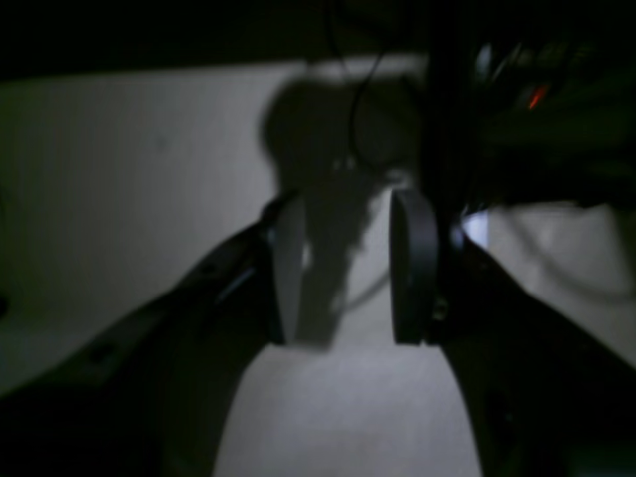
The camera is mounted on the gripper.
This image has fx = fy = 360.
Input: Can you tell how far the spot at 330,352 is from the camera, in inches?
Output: 8.9 in
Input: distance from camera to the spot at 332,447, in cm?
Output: 24.1 cm
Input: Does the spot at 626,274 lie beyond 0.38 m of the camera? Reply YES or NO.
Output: NO
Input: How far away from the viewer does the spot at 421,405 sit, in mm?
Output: 219 mm
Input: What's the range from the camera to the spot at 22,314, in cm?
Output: 26.9 cm
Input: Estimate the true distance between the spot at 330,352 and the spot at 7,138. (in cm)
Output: 24.0 cm
